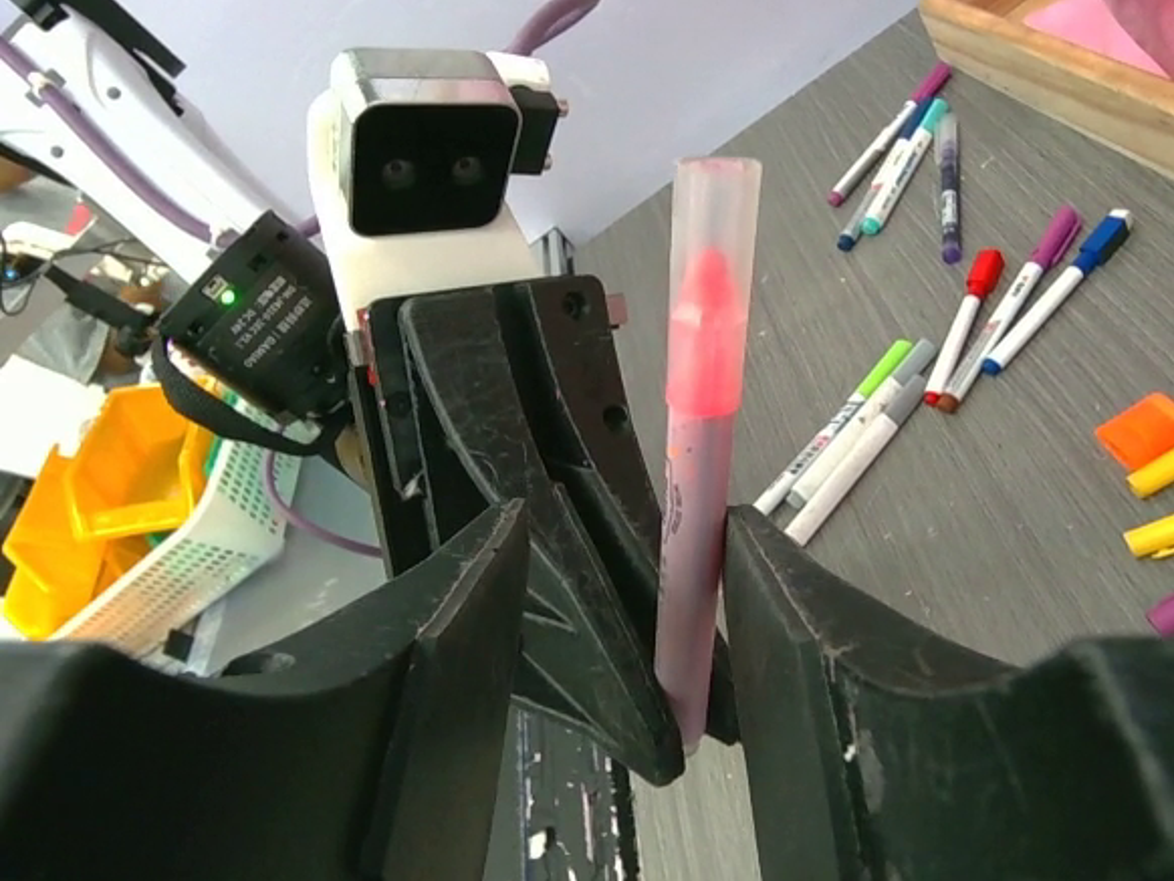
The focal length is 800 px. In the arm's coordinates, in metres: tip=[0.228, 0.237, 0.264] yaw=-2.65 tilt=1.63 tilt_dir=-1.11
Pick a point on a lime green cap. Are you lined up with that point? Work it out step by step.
Lime green cap: pixel (894, 355)
Spot straight below the gripper: (987, 854)
Gap right in the picture ~ 0.028 m, ignoring height (the point only appears left of the landing spot because of the viewpoint)
Gap up in the picture ~ 0.256 m
Picture right, in the arm's axes = (cos(yaw), sin(yaw)) = (cos(-2.65), sin(-2.65)) = (-0.882, -0.472)
Picture up, in the arm's axes = (-sin(yaw), cos(yaw)) = (0.472, -0.882)
Move = gap right * picture right + gap up * picture up = 0.028 * (-0.882, -0.472) + 0.256 * (0.472, -0.882) = (0.096, -0.239) m
Target = tip + move = (0.228, 0.237) + (0.096, -0.239) = (0.324, -0.002) m
Length of the move = sqrt(0.096**2 + (-0.239)**2) = 0.258 m
Lined up (within 0.02 m)? 0.258 >= 0.02, so no
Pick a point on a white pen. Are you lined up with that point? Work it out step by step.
White pen: pixel (1110, 234)
Spot straight below the gripper: (987, 854)
Gap right in the picture ~ 0.152 m
Gap up in the picture ~ 0.268 m
Picture right, in the arm's axes = (cos(yaw), sin(yaw)) = (cos(-2.65), sin(-2.65)) = (-0.882, -0.472)
Picture up, in the arm's axes = (-sin(yaw), cos(yaw)) = (0.472, -0.882)
Move = gap right * picture right + gap up * picture up = 0.152 * (-0.882, -0.472) + 0.268 * (0.472, -0.882) = (-0.008, -0.308) m
Target = tip + move = (0.228, 0.237) + (-0.008, -0.308) = (0.220, -0.071) m
Length of the move = sqrt((-0.008)**2 + (-0.308)**2) = 0.308 m
Lined up (within 0.02 m)? 0.308 >= 0.02, so no
